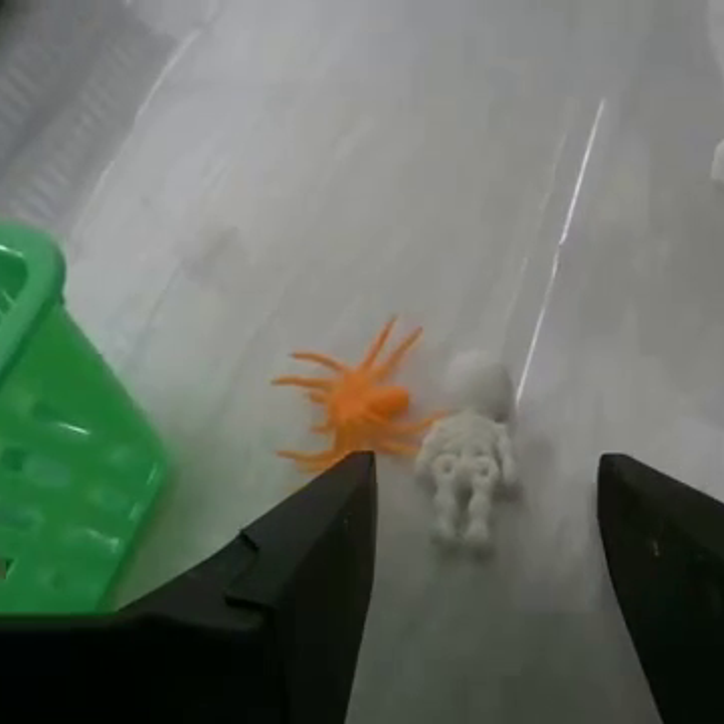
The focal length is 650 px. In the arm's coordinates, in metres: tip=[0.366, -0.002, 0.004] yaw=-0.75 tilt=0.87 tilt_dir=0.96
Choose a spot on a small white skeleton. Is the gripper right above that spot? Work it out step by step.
Small white skeleton: pixel (467, 455)
Going straight down, the gripper lands at: (490, 483)
Offset right in the image ≈ -0.004 m
Offset up in the image ≈ 0.006 m
Image right, in the arm's axes = (cos(yaw), sin(yaw)) = (cos(-0.75), sin(-0.75)) = (0.732, -0.682)
Image up, in the arm's axes = (-sin(yaw), cos(yaw)) = (0.682, 0.732)
Move = offset right × image right + offset up × image up = -0.004 × (0.732, -0.682) + 0.006 × (0.682, 0.732) = (0.001, 0.007) m
Target = tip + move = (0.366, -0.002) + (0.001, 0.007) = (0.367, 0.005) m
Length of the move = √(0.001² + 0.007²) = 0.007 m
Lined up (within 0.02 m)? 0.007 < 0.02, so yes
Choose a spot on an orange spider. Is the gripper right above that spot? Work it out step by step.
Orange spider: pixel (360, 401)
Going straight down, the gripper lands at: (490, 483)
Offset right in the image ≈ -0.025 m
Offset up in the image ≈ 0.019 m
Image right, in the arm's axes = (cos(yaw), sin(yaw)) = (cos(-0.75), sin(-0.75)) = (0.732, -0.682)
Image up, in the arm's axes = (-sin(yaw), cos(yaw)) = (0.682, 0.732)
Move = offset right × image right + offset up × image up = -0.025 × (0.732, -0.682) + 0.019 × (0.682, 0.732) = (-0.005, 0.031) m
Target = tip + move = (0.366, -0.002) + (-0.005, 0.031) = (0.361, 0.029) m
Length of the move = √((-0.005)² + 0.031²) = 0.031 m
Lined up (within 0.02 m)? 0.031 ≥ 0.02, so no
